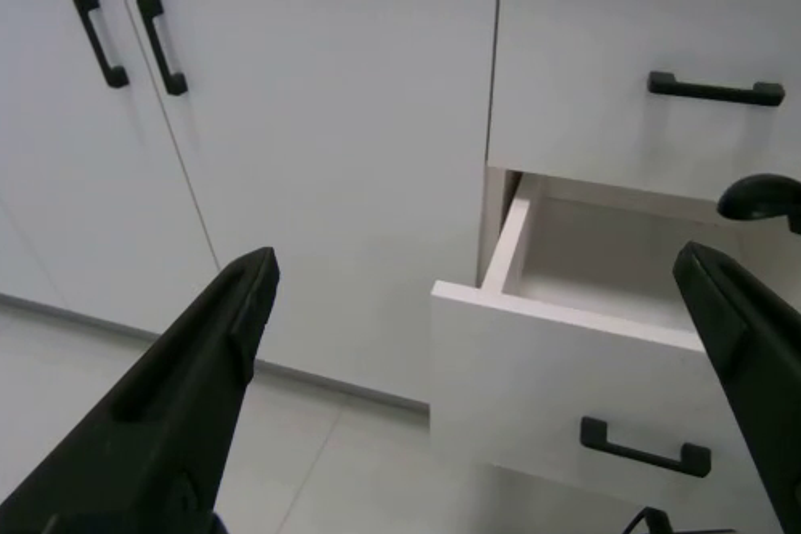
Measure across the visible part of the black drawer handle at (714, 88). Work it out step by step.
Physical span ≈ 10.4 cm
Edge pixels: (648, 81), (784, 96)
Span in pixels = √((784 - 648)² + (96 - 81)²) = 137 px
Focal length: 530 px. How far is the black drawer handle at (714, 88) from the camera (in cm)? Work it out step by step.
Distance = focal length × physical span / span in pixels = 530 × 10.4 / 137 = 40.2 cm
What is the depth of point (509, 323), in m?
0.391
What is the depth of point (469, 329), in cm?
40.7
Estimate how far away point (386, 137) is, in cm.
54.7
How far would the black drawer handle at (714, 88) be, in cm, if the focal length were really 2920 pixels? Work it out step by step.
Distance = focal length × physical span / span in pixels = 2920 × 10.4 / 137 = 221.7 cm
